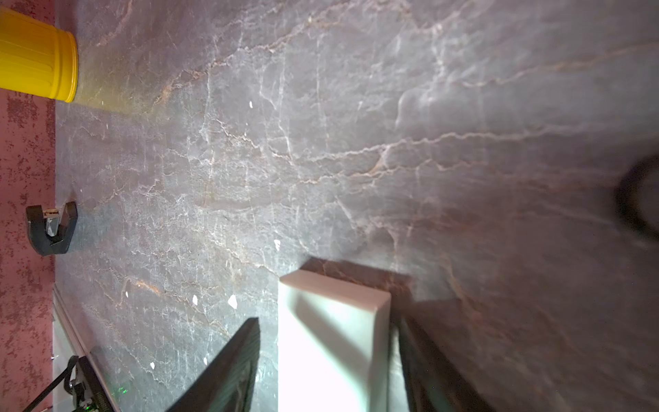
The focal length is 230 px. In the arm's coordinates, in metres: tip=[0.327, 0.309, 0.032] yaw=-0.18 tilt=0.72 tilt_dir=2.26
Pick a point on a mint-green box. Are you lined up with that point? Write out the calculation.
Mint-green box: at (328, 360)
Spot straight below the gripper: (326, 333)
Error right in the picture ~ 0.001 m
Error up in the picture ~ -0.011 m
Picture right, in the arm's axes = (cos(yaw), sin(yaw)) = (cos(-0.18), sin(-0.18)) = (0.984, -0.179)
Picture up, in the arm's axes = (-sin(yaw), cos(yaw)) = (0.179, 0.984)
Move = error right * picture right + error up * picture up = 0.001 * (0.984, -0.179) + (-0.011) * (0.179, 0.984) = (-0.001, -0.011) m
Goal = tip + move = (0.327, 0.309) + (-0.001, -0.011) = (0.326, 0.298) m
Distance to move = sqrt((-0.001)**2 + (-0.011)**2) = 0.011 m
Lined up (within 0.02 m)? 0.011 < 0.02, so yes
